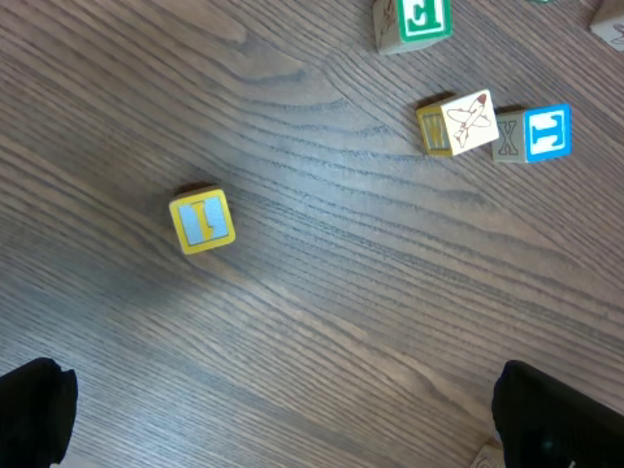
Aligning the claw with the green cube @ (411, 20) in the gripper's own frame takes 3 inches right and 3 inches up.
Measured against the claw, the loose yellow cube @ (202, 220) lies left.
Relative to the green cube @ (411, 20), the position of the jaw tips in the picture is lower.
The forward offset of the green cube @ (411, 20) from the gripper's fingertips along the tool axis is 7 inches.
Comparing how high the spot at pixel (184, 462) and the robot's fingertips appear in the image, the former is lower.
